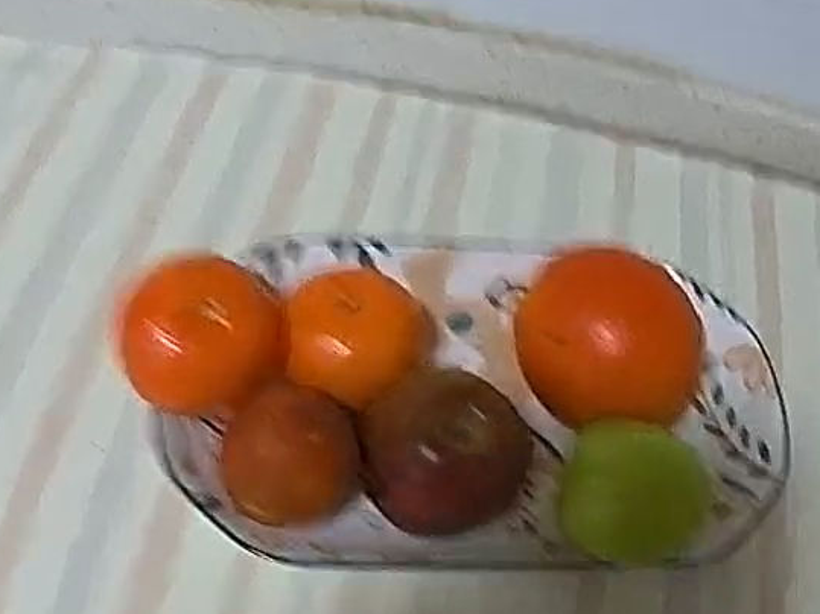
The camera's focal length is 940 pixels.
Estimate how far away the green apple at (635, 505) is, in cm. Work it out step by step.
Actual size ≈ 5.3 cm
Opposite edges: (635, 423), (635, 564)
Size in pixels = 564 - 423 = 141 px
Distance from the camera = focal length · actual size / size in pixels = 940 · 5.3 / 141 = 35.3 cm
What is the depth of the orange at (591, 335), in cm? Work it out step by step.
Actual size ≈ 7.7 cm
Opposite edges: (515, 337), (702, 334)
Size in pixels = √((702 - 515)² + (337 - 334)²) = 187 px
Distance from the camera = focal length · actual size / size in pixels = 940 · 7.7 / 187 = 38.7 cm
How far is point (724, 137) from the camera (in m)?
0.497
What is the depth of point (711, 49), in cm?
46.1
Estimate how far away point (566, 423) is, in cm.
37.7
